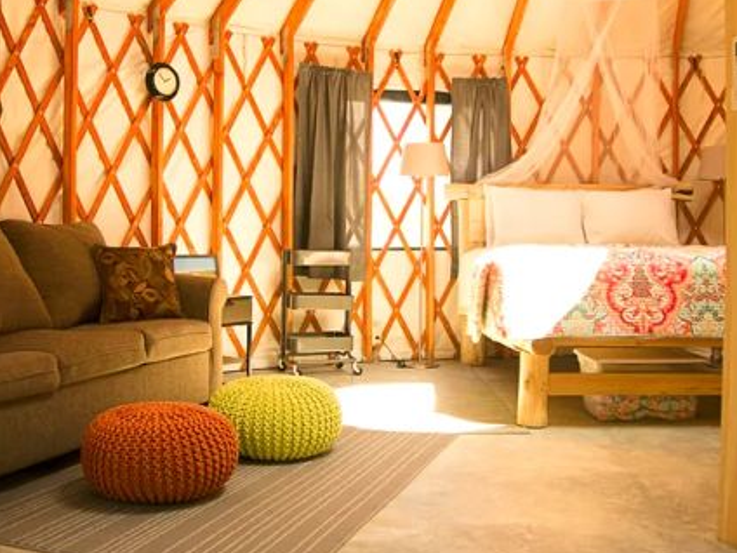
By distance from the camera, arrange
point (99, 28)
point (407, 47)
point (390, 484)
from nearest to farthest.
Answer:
1. point (390, 484)
2. point (99, 28)
3. point (407, 47)

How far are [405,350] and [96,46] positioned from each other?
2544mm

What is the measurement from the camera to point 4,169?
3.92m

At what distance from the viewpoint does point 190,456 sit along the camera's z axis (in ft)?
7.45

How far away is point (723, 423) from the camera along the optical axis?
214 centimetres

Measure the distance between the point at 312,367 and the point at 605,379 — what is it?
1896 mm

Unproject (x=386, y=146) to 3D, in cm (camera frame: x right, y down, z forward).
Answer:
(11, -82, 525)

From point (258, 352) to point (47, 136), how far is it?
1.67m

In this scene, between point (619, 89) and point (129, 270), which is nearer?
point (129, 270)

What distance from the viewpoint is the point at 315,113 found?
491 cm

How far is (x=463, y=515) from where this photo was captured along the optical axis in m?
2.33

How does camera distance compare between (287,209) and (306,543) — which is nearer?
(306,543)

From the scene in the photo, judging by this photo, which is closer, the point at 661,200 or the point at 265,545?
the point at 265,545

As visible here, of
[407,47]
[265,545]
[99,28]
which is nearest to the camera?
[265,545]

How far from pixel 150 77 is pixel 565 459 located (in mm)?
2909

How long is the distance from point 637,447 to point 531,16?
3092 millimetres

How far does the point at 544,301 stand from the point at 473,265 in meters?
0.69

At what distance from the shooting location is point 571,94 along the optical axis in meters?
4.67

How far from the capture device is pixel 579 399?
157 inches

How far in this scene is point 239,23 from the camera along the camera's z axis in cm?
476

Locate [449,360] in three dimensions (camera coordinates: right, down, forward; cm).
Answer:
(50, 52, 521)

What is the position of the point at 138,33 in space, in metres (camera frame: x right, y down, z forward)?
(-1.24, -1.31, 4.43)

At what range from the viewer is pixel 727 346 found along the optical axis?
83.5 inches
